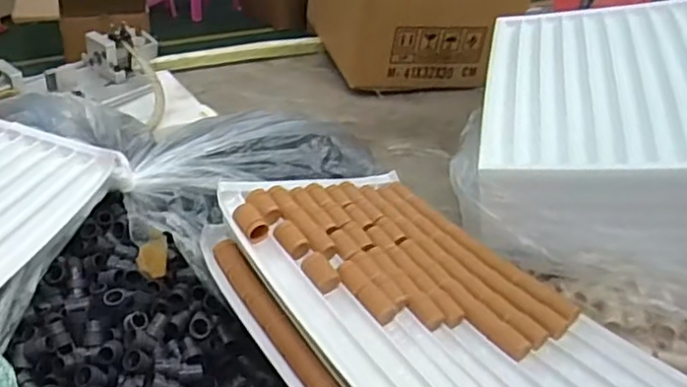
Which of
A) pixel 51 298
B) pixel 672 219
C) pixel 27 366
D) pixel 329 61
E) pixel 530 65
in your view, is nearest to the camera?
pixel 27 366

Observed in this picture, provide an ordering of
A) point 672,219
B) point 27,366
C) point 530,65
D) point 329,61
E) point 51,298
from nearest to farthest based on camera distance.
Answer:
point 27,366 → point 51,298 → point 672,219 → point 530,65 → point 329,61

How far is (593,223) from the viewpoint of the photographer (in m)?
0.779

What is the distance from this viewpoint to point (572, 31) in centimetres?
102.8

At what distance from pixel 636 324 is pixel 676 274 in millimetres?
72

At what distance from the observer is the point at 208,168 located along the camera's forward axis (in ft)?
2.539

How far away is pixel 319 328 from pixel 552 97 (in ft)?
1.628

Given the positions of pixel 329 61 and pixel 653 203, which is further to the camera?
pixel 329 61

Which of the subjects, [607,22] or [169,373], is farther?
[607,22]

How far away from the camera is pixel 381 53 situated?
4.077 feet

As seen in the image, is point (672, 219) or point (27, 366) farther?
point (672, 219)

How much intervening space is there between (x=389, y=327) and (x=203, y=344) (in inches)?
7.18

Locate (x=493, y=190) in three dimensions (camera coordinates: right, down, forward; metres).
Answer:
(0.172, -0.002, 0.799)

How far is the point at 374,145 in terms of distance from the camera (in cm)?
114.7

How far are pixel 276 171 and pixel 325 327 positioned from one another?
28.7cm

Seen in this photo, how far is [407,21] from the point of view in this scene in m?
1.216

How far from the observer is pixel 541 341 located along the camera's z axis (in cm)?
66.6

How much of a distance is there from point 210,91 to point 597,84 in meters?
0.708

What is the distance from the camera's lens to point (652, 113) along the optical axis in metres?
0.814

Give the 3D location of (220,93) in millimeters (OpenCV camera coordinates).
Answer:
(-250, -199, 1275)

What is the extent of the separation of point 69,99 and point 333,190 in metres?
0.379

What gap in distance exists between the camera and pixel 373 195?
796 millimetres

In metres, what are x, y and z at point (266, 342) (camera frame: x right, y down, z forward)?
(-0.076, 0.141, 0.604)
